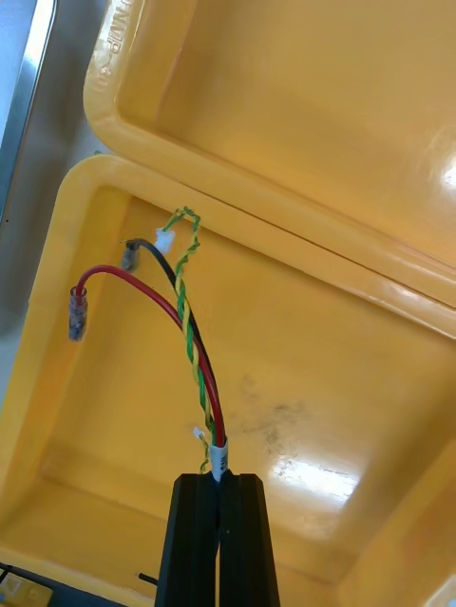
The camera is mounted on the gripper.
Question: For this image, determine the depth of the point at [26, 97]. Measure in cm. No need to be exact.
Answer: 21 cm

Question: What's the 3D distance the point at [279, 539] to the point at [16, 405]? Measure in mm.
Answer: 260 mm

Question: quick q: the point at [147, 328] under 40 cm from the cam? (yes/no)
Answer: Yes

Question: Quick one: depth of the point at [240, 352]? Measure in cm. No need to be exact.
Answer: 28 cm

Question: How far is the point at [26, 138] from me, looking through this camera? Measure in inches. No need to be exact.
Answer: 10 in

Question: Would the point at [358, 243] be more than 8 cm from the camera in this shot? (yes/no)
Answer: Yes

